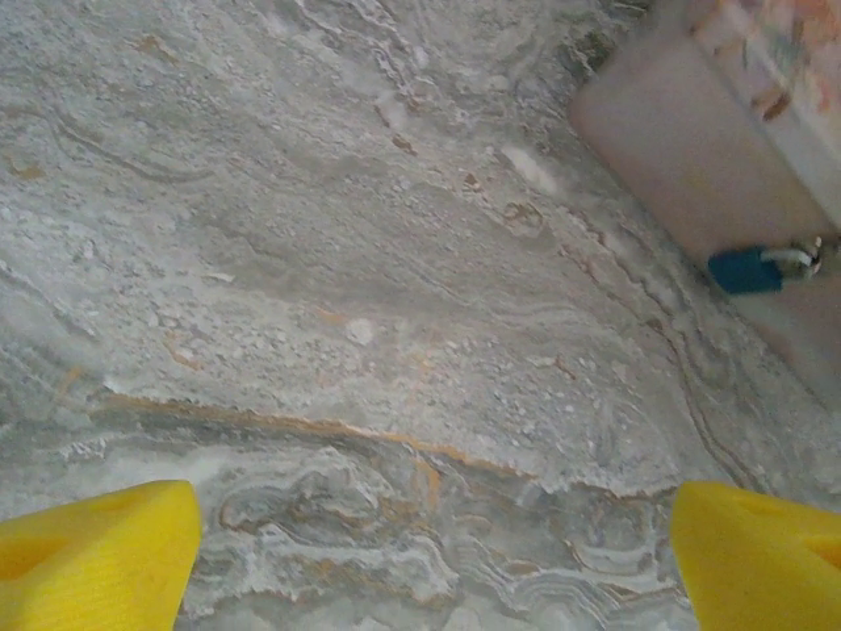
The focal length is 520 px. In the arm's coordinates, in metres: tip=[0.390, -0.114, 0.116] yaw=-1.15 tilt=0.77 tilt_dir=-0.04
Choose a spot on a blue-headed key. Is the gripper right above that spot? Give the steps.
Blue-headed key: pixel (745, 270)
Where the gripper would land: (323, 473)
Gap right in the picture ≈ 0.194 m
Gap up in the picture ≈ 0.090 m
Picture right, in the arm's axes = (cos(yaw), sin(yaw)) = (cos(-1.15), sin(-1.15)) = (0.408, -0.913)
Picture up, in the arm's axes = (-sin(yaw), cos(yaw)) = (0.913, 0.408)
Move = gap right × picture right + gap up × picture up = 0.194 × (0.408, -0.913) + 0.090 × (0.913, 0.408) = (0.161, -0.140) m
Target = tip + move = (0.390, -0.114) + (0.161, -0.140) = (0.551, -0.254) m
Length of the move = √(0.161² + (-0.140)²) = 0.213 m
Lined up (within 0.02 m)? 0.213 ≥ 0.02, so no
